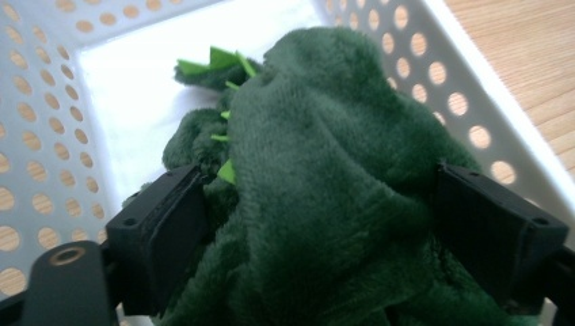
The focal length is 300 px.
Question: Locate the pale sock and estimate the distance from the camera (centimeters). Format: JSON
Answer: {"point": null, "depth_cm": null}

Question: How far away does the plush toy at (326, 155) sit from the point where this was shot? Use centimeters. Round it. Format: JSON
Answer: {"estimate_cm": 8}

